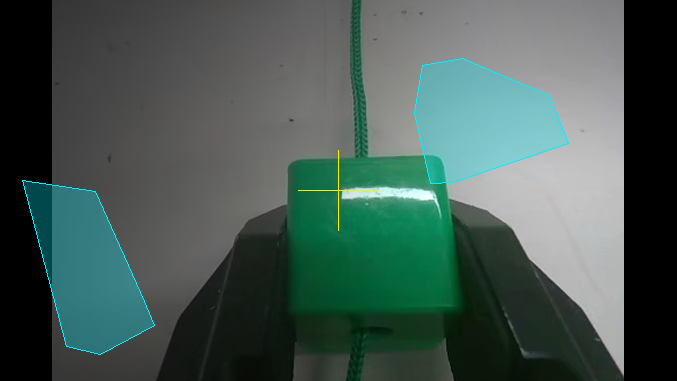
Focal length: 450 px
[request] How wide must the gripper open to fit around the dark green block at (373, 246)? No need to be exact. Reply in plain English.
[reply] Just about 0.03 meters.
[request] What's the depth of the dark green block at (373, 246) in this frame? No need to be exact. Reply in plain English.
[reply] The depth is 0.07 meters.
